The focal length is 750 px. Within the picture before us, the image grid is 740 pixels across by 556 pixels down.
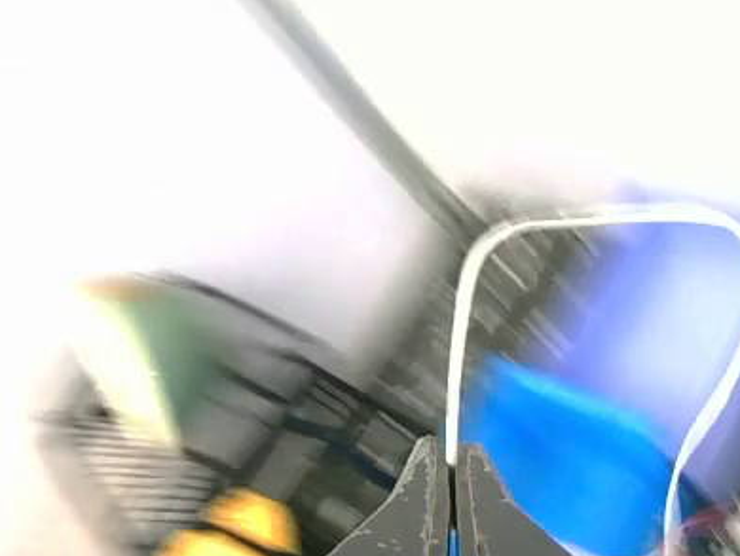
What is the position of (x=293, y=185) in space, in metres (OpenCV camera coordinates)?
(-0.083, -0.102, 0.858)

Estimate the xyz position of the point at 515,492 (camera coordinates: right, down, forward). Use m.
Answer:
(0.127, 0.188, 0.629)

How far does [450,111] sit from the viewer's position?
77.8 centimetres

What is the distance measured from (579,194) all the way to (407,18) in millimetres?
242

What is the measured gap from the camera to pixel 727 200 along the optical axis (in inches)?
23.73

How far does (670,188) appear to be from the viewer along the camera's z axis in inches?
25.33

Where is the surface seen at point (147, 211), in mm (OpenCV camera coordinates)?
(-217, -63, 770)

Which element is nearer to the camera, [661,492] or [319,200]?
[661,492]

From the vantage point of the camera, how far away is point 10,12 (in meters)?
0.673

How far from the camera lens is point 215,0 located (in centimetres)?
76.6

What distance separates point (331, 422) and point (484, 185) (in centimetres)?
33.0

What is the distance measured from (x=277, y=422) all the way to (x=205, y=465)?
0.307 ft

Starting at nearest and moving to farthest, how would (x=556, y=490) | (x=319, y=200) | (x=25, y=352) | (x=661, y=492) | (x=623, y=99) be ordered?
(x=661, y=492) → (x=623, y=99) → (x=556, y=490) → (x=25, y=352) → (x=319, y=200)

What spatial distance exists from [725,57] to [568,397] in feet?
0.847

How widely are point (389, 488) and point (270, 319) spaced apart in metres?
0.249

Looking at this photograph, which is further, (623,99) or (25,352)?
(25,352)

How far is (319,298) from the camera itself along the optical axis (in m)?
0.908

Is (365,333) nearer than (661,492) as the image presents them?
No

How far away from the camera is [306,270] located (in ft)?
2.917

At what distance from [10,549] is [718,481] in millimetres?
677

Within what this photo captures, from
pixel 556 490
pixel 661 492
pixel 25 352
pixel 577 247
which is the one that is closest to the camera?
pixel 661 492

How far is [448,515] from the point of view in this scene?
0.099 meters

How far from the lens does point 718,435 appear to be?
0.532m
